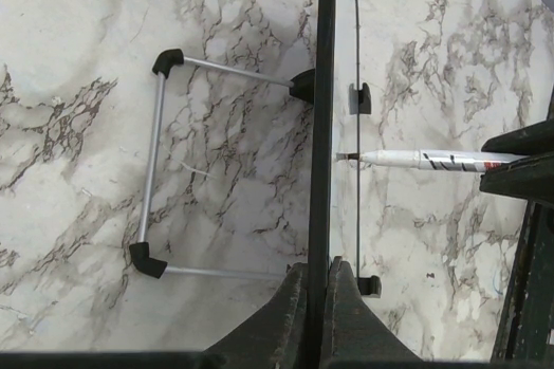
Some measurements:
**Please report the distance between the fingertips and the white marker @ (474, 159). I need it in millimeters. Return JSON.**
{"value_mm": 104}

